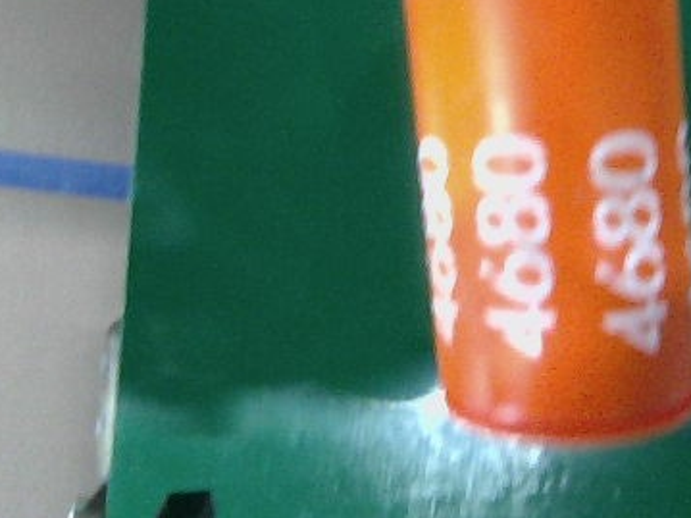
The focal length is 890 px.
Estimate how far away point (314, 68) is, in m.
0.169
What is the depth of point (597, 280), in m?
0.142
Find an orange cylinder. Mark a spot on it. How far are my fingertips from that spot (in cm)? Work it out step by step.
Where the fingertips would meet: pixel (491, 502), depth ≈ 16.0 cm
Orange cylinder: pixel (543, 35), depth ≈ 13.9 cm
Forward = object depth − fingertip depth = 13.9 − 16.0 = -2.1 cm
Right of the fingertips ≈ 0.7 cm
Down from the fingertips ≈ -8.1 cm
Total distance = √(forward² + right² + down²) = √((-2.1)² + 0.7² + (-8.1)²) = 8.4 cm
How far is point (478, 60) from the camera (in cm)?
14.3
